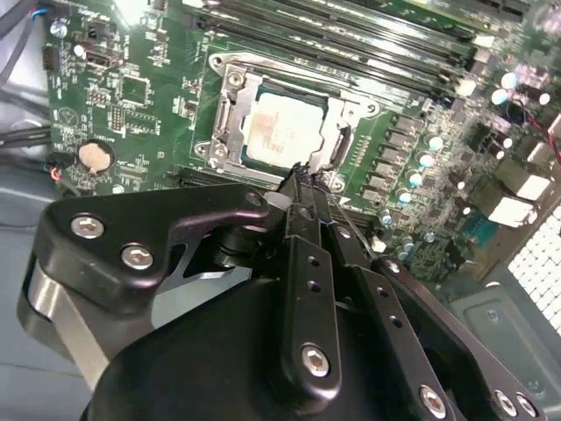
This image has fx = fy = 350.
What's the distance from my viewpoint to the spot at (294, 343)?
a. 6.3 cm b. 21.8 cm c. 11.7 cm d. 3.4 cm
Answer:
a
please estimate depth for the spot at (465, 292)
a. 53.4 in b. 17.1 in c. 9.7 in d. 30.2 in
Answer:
c
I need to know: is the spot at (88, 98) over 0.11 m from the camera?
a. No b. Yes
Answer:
b
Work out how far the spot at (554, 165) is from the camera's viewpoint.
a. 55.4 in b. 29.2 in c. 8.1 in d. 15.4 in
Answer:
c
